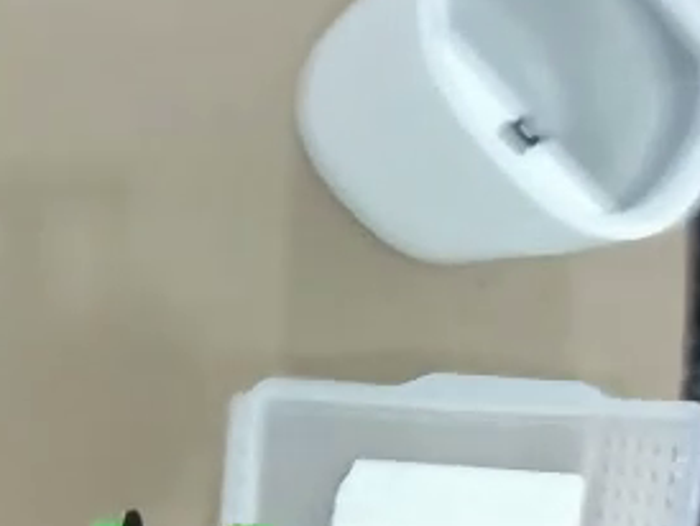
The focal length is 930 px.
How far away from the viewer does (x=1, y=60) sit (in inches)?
14.51

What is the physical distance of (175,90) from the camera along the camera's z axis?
394mm

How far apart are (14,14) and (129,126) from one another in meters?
0.071

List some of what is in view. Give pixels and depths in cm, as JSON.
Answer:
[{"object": "open bin", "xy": [553, 60], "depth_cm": 43.2}]

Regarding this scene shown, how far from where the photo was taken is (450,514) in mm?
425

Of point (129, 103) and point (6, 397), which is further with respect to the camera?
point (129, 103)

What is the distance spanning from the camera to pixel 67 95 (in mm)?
378

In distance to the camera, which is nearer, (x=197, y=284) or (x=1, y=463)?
(x=1, y=463)

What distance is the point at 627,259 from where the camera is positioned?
47.1 cm

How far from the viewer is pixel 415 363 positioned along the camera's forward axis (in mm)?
426

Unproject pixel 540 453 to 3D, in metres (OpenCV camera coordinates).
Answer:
(0.094, 0.091, 0.443)

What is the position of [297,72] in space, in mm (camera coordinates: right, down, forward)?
(-22, -86, 414)

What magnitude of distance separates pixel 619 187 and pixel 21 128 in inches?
9.91

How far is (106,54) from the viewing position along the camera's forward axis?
38.4 cm

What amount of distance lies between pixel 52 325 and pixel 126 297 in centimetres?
3.3

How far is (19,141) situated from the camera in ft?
1.213

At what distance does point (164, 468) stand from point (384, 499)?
102 millimetres

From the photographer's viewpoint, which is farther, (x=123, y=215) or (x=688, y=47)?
(x=123, y=215)
